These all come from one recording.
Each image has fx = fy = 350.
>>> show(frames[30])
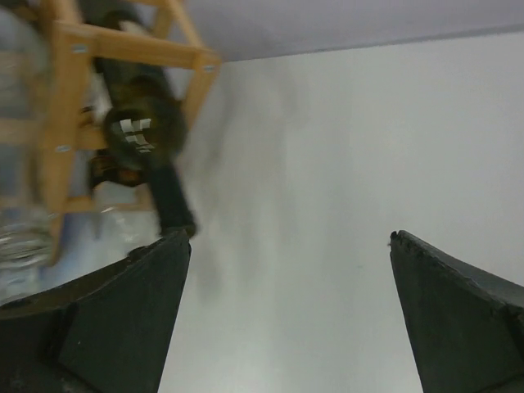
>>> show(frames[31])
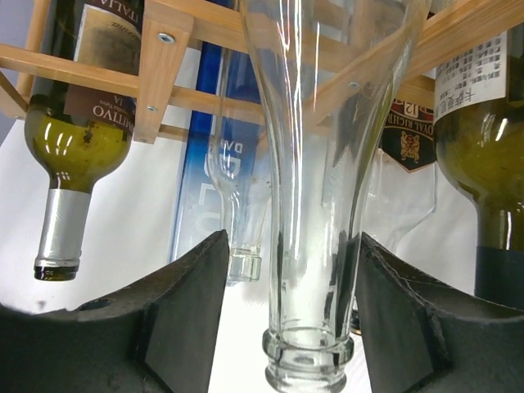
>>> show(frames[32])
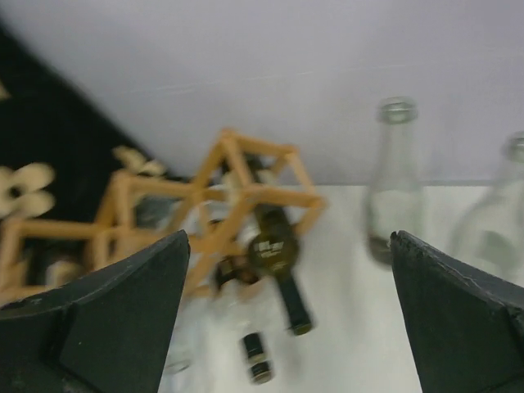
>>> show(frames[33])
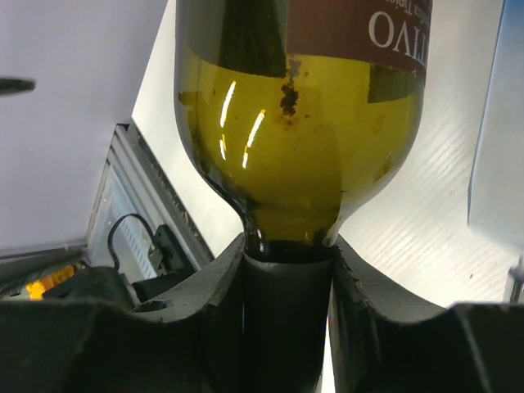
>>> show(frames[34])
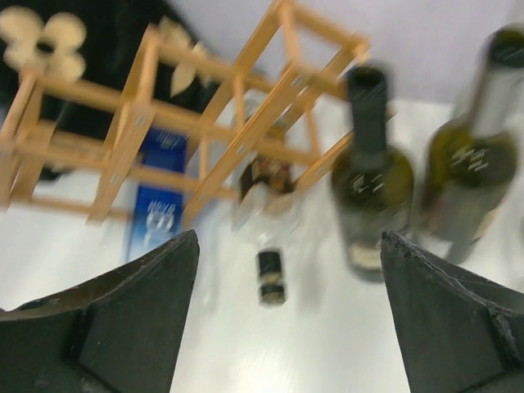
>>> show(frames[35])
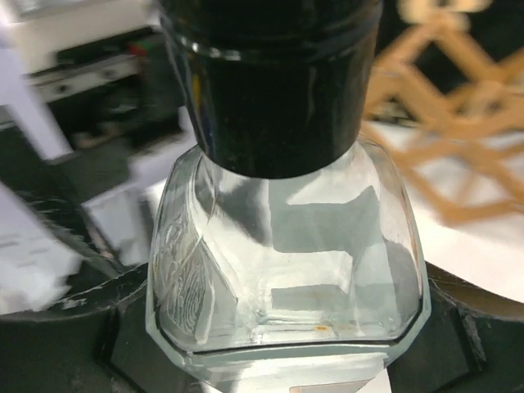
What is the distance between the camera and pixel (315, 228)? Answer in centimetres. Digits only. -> 8
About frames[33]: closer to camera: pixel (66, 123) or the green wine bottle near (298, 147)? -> green wine bottle near (298, 147)
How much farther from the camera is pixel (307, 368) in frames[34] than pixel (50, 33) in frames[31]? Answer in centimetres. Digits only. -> 11
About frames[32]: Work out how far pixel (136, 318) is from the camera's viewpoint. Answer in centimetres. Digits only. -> 10
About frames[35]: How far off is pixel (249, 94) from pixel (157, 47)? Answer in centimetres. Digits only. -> 13
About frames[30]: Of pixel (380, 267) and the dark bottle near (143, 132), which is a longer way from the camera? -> pixel (380, 267)
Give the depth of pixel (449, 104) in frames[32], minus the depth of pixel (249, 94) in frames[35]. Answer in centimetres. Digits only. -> 45
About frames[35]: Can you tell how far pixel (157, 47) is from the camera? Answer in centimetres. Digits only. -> 17
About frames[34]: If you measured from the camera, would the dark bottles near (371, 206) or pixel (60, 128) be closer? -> dark bottles near (371, 206)
